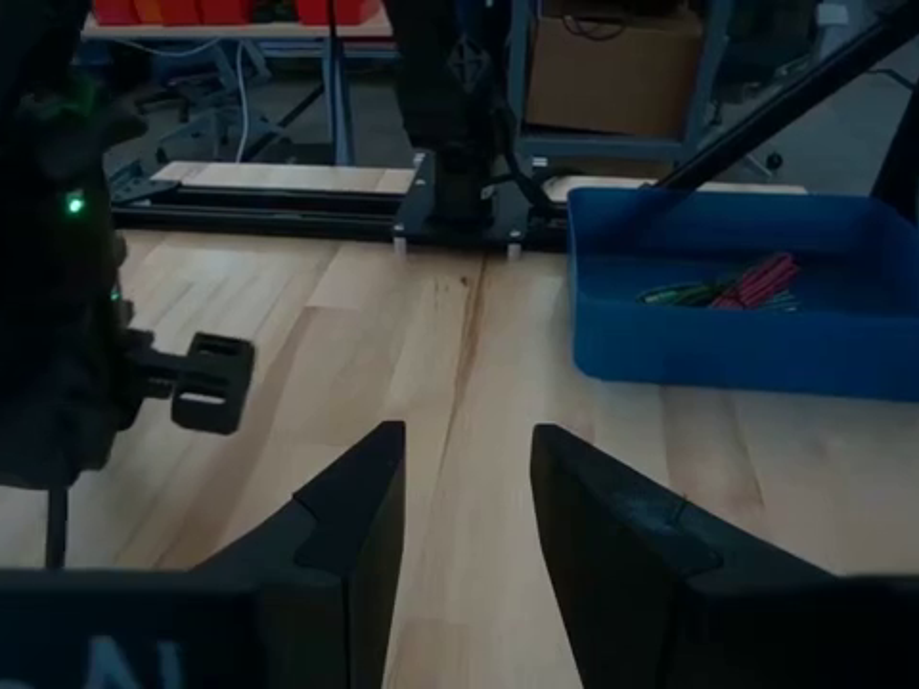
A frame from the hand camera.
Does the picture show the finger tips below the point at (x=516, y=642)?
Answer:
No.
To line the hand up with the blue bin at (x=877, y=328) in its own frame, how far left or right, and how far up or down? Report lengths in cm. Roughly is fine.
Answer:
Right by 27 cm, down by 6 cm.
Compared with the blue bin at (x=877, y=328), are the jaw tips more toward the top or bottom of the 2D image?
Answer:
Bottom.
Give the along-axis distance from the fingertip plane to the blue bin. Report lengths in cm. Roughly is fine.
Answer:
26 cm.
